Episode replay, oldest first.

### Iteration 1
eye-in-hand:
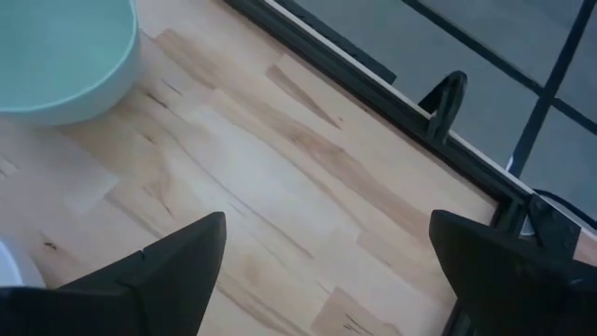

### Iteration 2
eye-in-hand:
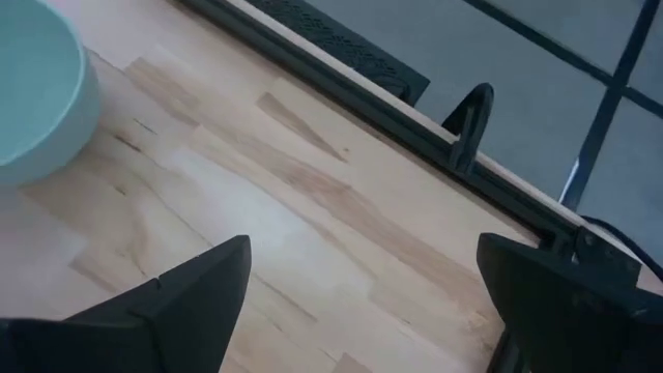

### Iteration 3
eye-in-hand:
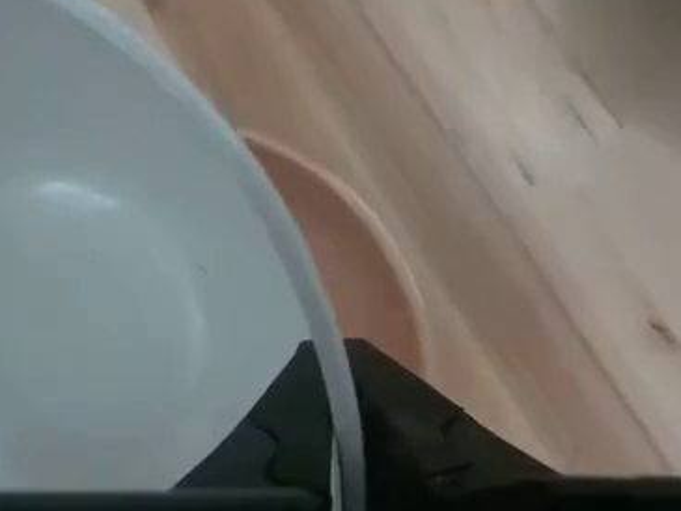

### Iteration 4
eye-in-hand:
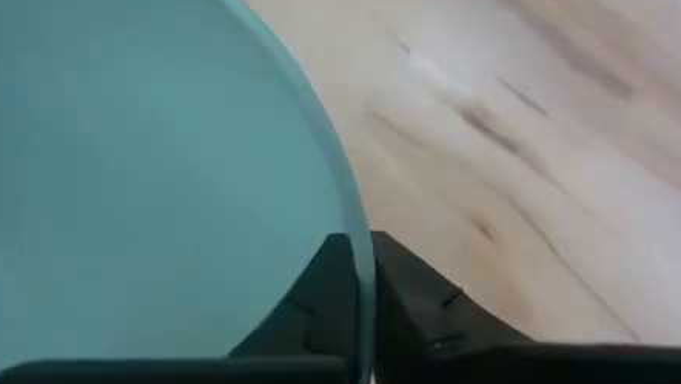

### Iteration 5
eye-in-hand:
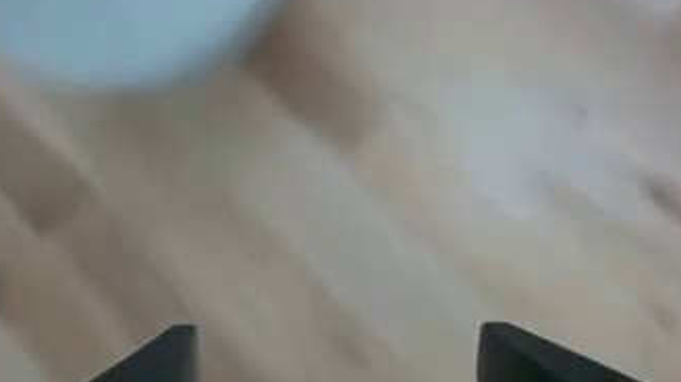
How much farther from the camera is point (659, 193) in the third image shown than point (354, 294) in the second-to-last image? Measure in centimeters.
15.3cm

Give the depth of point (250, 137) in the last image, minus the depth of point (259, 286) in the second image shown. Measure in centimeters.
4.5cm

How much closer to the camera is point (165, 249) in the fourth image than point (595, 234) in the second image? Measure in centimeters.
16.4cm

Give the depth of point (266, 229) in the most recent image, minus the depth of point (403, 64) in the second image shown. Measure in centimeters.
-39.0cm

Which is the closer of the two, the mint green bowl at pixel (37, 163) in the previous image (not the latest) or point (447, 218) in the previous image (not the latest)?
the mint green bowl at pixel (37, 163) in the previous image (not the latest)

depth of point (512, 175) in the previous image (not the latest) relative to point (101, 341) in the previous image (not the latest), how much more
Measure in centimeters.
8.4cm

